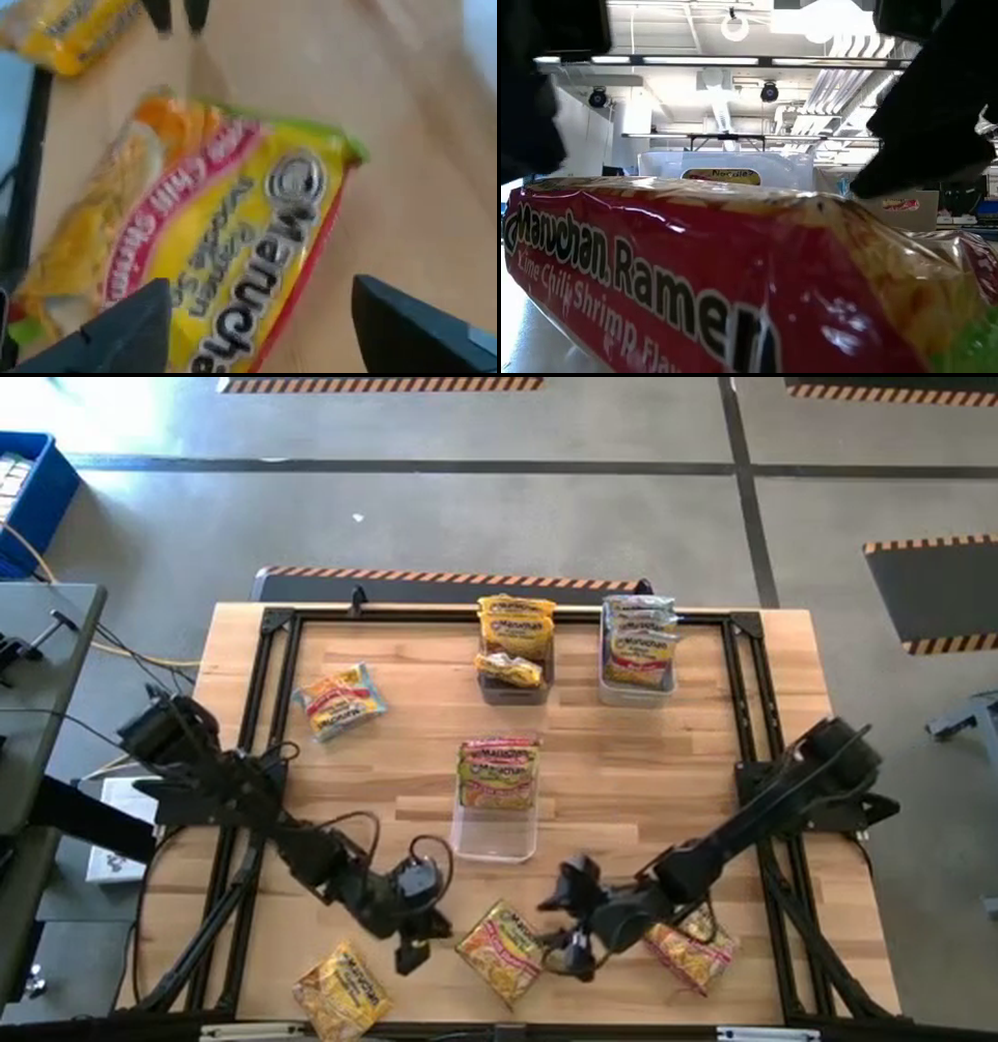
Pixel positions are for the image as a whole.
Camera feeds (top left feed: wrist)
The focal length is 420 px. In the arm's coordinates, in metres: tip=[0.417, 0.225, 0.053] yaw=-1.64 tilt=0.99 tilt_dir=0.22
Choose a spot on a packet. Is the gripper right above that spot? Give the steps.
Packet: at (220, 272)
Where the gripper would land: (317, 347)
Offset right in the picture ≈ -0.024 m
Offset up in the picture ≈ 0.019 m
Picture right, in the arm's axes = (cos(yaw), sin(yaw)) = (cos(-1.64), sin(-1.64)) = (-0.069, -0.998)
Picture up, in the arm's axes = (-sin(yaw), cos(yaw)) = (0.998, -0.069)
Move = offset right × picture right + offset up × picture up = -0.024 × (-0.069, -0.998) + 0.019 × (0.998, -0.069) = (0.021, 0.023) m
Target = tip + move = (0.417, 0.225) + (0.021, 0.023) = (0.438, 0.248) m
Length of the move = √(0.021² + 0.023²) = 0.031 m
Lined up (within 0.02 m)? 0.031 ≥ 0.02, so no
